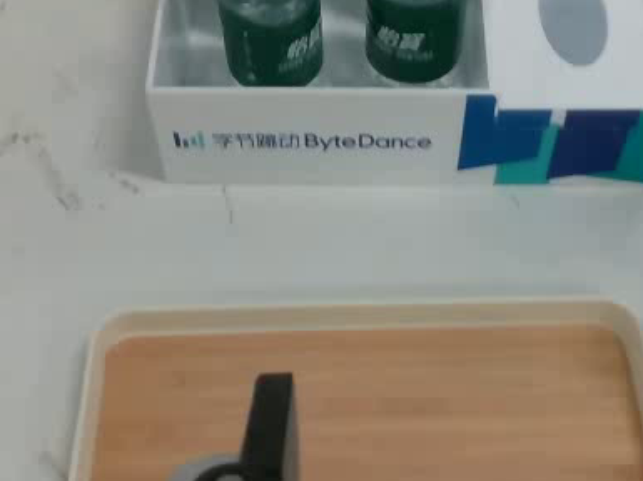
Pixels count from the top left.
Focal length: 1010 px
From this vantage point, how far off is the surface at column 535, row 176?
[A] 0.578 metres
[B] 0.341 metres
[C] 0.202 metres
[A]
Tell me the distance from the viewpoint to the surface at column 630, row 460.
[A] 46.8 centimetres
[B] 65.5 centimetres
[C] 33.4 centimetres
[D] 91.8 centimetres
[A]
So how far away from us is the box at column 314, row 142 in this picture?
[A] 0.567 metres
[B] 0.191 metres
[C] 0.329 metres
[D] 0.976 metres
[A]
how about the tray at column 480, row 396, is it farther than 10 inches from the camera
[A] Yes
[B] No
[A]
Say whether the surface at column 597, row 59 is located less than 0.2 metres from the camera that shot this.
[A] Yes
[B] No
[B]
